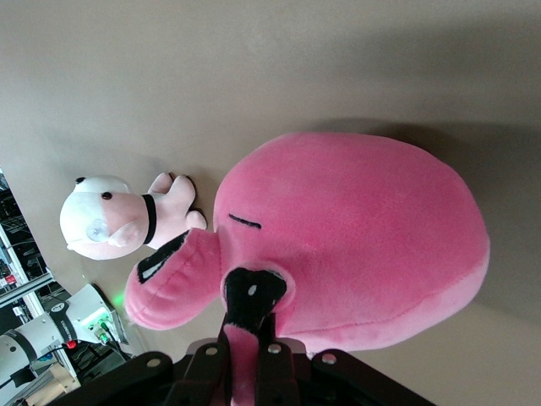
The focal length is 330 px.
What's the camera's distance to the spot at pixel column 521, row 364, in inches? Looks like 11.1 in.
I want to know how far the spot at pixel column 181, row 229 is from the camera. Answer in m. 0.487 m, roughly.
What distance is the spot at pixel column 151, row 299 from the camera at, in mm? About 161 mm.
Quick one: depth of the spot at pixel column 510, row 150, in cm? Looks like 22.7 cm.
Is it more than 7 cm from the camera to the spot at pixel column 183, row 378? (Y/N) Y
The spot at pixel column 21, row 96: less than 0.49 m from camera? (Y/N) N
